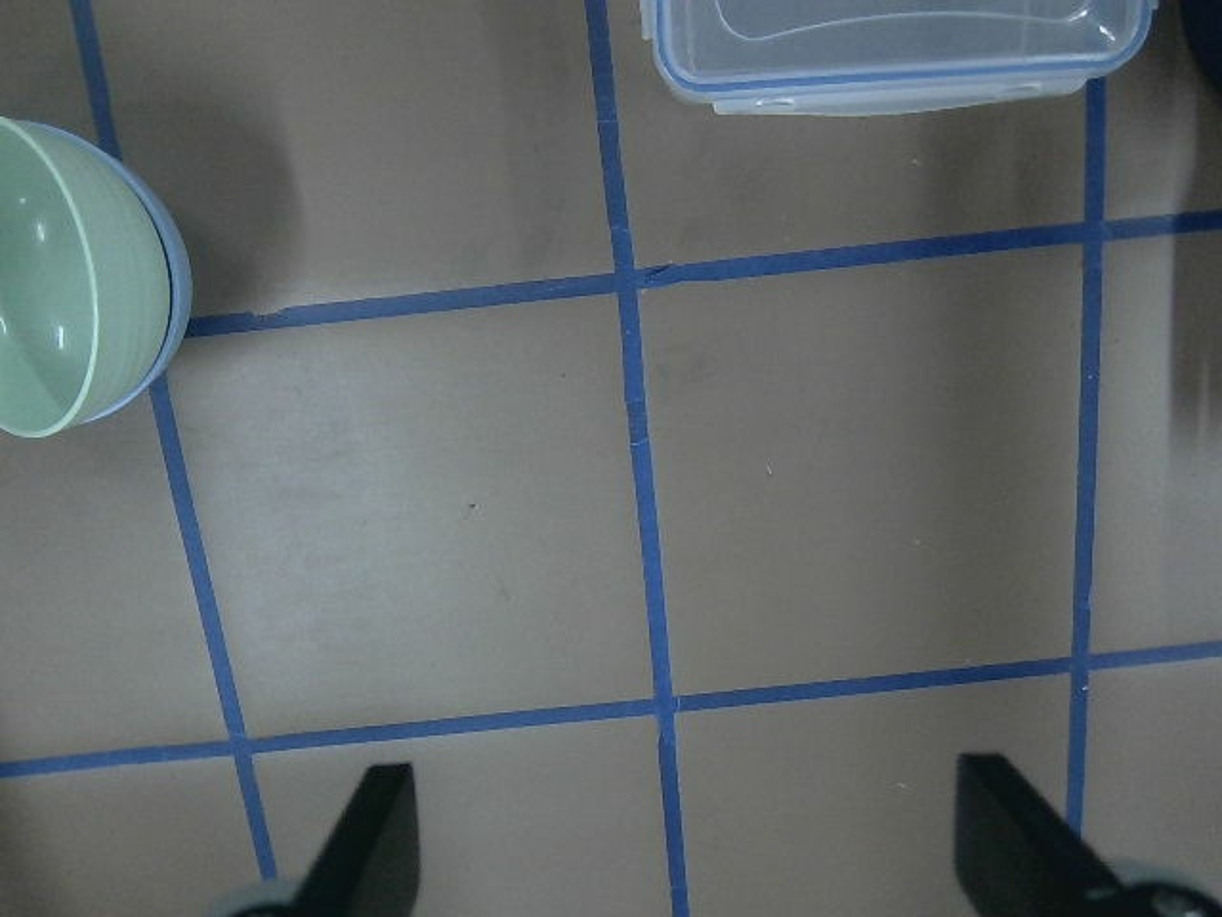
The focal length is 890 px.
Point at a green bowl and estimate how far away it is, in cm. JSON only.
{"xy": [65, 256], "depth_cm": 42.8}
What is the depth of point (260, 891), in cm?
53.5
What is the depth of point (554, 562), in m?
0.486
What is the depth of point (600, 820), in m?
0.527
